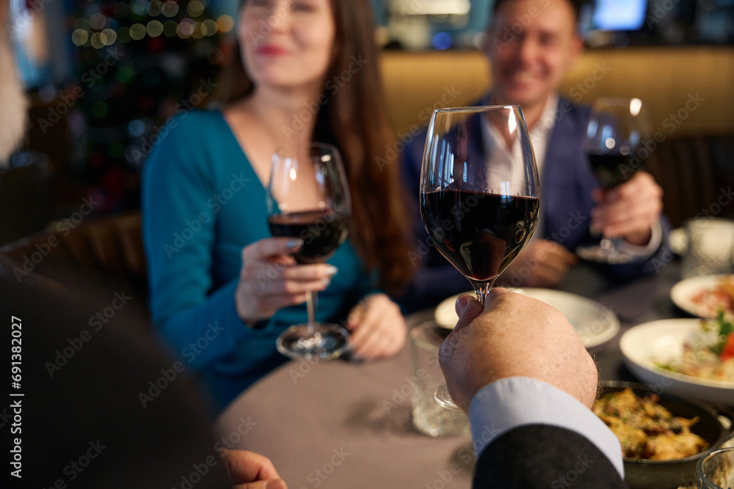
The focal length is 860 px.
- Ignore everything else; how wide is the wine glass at (478, 193)? Use a full sentence.
- The width across the wine glass at (478, 193) works out to 3.6 inches.
- Actual length of the wine glass at (478, 193), please. Use a full sentence.
- Taking its longest dimension, the wine glass at (478, 193) measures about 9.4 inches.
- What does the white plate at (565, 303) measure lengthwise? Use a full sentence.
- The maximum extent of the white plate at (565, 303) is roughly 8.8 inches.
- length the water glass at (429, 384) please
Use a full sentence.
- The length of the water glass at (429, 384) is about 4.2 inches.
